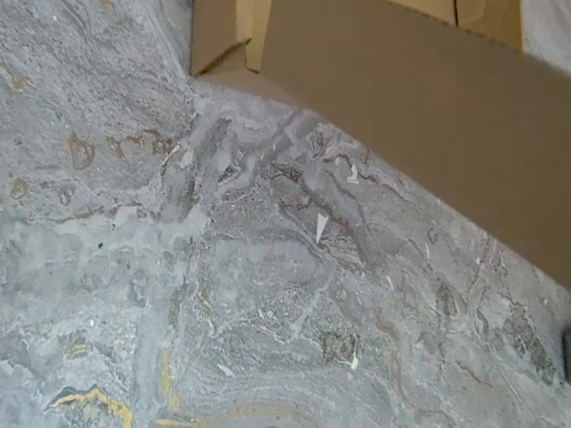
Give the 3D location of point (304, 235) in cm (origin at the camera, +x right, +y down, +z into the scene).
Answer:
(0.9, 1.3, 30.2)

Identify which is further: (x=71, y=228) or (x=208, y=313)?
(x=208, y=313)

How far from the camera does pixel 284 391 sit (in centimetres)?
28.4

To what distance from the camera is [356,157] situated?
0.342 metres

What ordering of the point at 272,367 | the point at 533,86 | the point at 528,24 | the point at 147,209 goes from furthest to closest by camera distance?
1. the point at 528,24
2. the point at 272,367
3. the point at 147,209
4. the point at 533,86

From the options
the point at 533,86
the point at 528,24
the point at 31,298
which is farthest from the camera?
the point at 528,24

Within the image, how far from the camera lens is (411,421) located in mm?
372

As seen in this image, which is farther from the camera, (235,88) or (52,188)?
(235,88)

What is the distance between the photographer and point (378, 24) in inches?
5.35

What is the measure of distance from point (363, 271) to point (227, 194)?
0.129 m

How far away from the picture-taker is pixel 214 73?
0.228 m

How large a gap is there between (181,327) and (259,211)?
8.2 cm

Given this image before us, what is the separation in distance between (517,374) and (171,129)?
1.395 feet

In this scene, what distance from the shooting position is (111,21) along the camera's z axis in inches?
8.37

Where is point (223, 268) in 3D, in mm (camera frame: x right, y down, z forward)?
(-37, 29, 255)

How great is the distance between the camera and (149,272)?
22.2 cm

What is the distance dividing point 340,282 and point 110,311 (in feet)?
0.550

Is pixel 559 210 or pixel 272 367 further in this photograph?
pixel 272 367

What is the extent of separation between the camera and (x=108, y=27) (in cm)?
21.1

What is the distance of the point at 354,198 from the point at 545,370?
33.3cm

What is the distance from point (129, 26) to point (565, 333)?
564mm

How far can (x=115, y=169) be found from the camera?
0.211 m

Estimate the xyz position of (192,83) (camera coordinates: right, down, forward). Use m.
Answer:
(-0.054, -0.069, 0.246)
